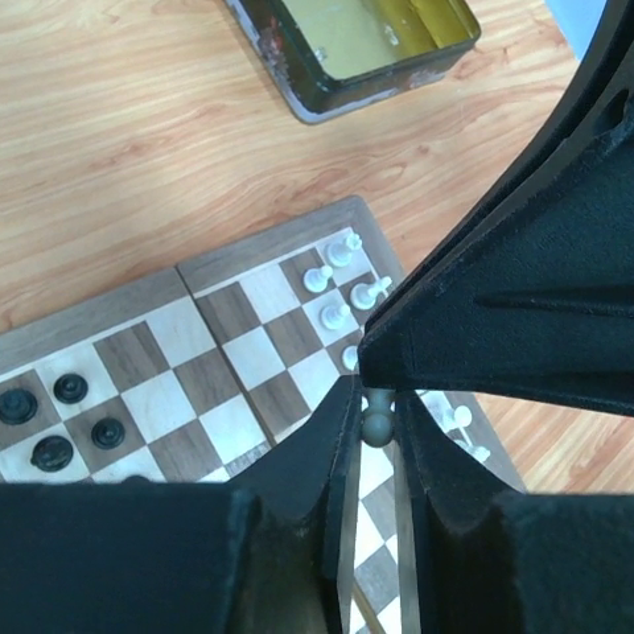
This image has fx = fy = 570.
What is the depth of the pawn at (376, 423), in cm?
13.8
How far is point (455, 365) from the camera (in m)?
0.136
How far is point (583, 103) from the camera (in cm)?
12.2
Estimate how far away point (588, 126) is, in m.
0.109
